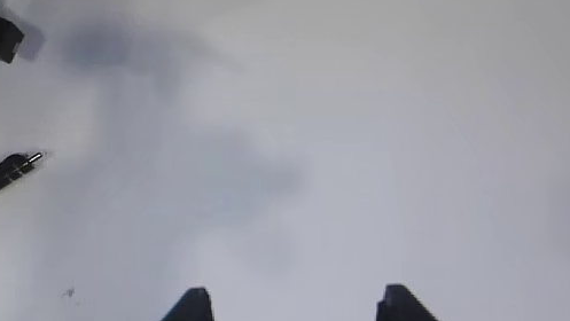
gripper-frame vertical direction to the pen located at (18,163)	down
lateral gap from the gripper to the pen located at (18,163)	left 7.1 inches
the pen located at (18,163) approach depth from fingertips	10.2 inches
